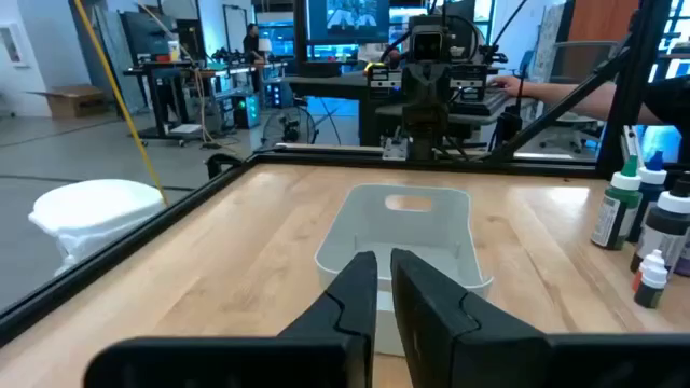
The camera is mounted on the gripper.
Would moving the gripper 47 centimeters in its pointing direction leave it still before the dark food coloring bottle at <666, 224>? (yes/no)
no
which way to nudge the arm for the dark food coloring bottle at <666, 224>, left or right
right
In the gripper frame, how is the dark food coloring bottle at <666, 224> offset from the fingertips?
31.5 centimeters to the right / 9.1 centimeters down / 22.8 centimeters forward
